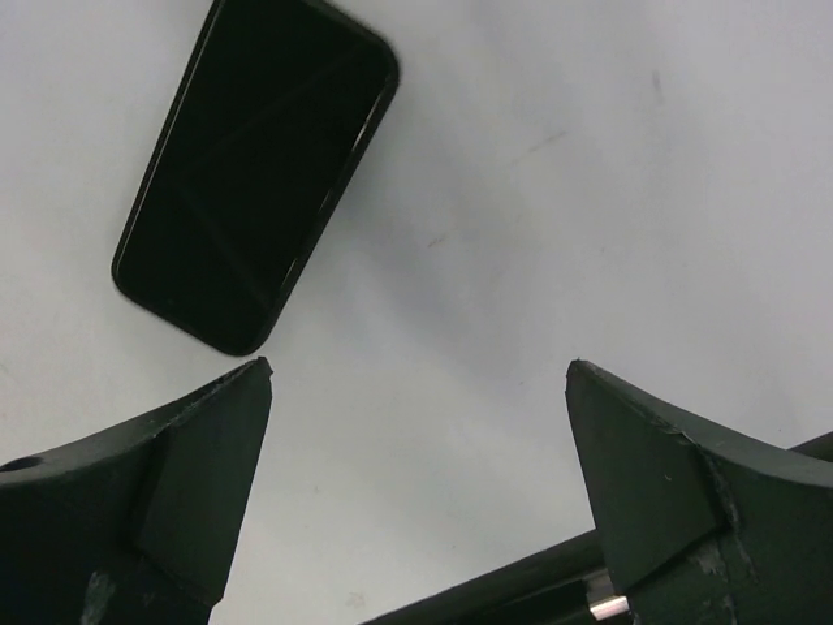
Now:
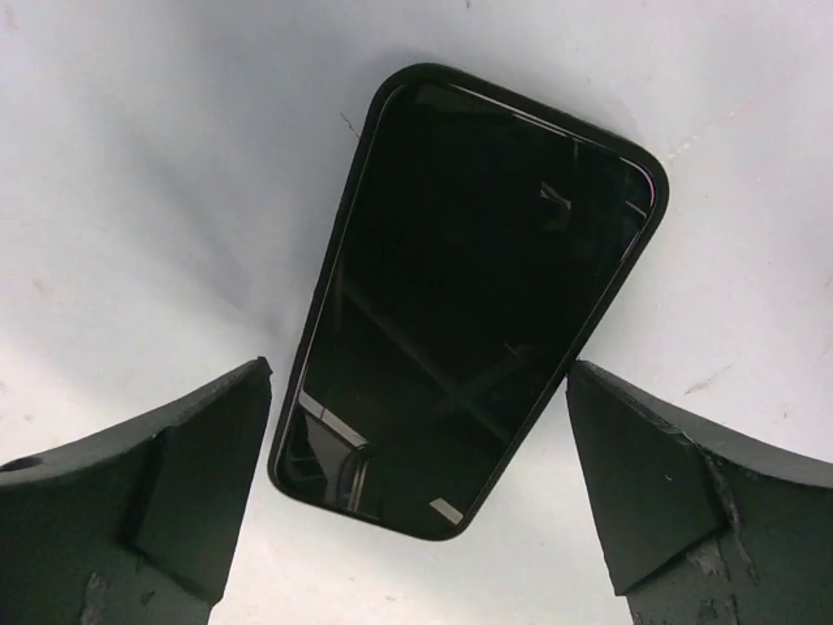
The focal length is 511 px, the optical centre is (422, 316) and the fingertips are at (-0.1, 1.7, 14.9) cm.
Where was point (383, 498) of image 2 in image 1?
[197, 306]
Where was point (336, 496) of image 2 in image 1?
[163, 301]
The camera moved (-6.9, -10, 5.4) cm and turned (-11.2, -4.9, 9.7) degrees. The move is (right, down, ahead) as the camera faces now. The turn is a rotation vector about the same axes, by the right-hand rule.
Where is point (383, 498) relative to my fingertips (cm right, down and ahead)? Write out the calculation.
Same point in image 1: (197, 306)
Lens distortion: small
Without the rotation = (197, 306) rotated by (11.2, 4.9, -9.7) degrees = (237, 241)
Disparity in y = 241 - 498 = -257 px
Pixels from centre = 241 - 316 = -75 px
Depth = (focal length · move down - pixels from centre · move ahead) / disparity = (511 · (-10) - (-75) · 5.4) / (-257) = (-5110 - (-405)) / (-257) = -4705 / (-257) = 18.3 cm
Right of the camera = (x - centre x) · depth / focal length = (383 - 422) · 18.3 / 511 = -1.4 cm
Down from the camera = (y - centre y) · depth / focal length = (498 - 316) · 18.3 / 511 = 6.5 cm
From the fingertips = (right, down, depth) - fingertips = (-1.4, 6.5, 18.3) - (-0.1, 1.7, 14.9) = (-1.3, 4.8, 3.4) cm
Between the fingers? no
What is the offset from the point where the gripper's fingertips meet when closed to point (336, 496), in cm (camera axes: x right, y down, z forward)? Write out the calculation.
Same point in image 1: (163, 301)
Lens distortion: small
Without the rotation = (163, 301) rotated by (11.2, 4.9, -9.7) degrees = (205, 242)
Disparity in y = 242 - 496 = -254 px
Pixels from centre = 242 - 316 = -74 px
Depth = (focal length · move down - pixels from centre · move ahead) / disparity = (511 · (-10) - (-74) · 5.4) / (-254) = (-5110 - (-399.6)) / (-254) = -4710.4 / (-254) = 18.5 cm
Right of the camera = (x - centre x) · depth / focal length = (336 - 422) · 18.5 / 511 = -3.1 cm
Down from the camera = (y - centre y) · depth / focal length = (496 - 316) · 18.5 / 511 = 6.5 cm
From the fingertips = (right, down, depth) - fingertips = (-3.1, 6.5, 18.5) - (-0.1, 1.7, 14.9) = (-3.0, 4.8, 3.6) cm
Between the fingers? no
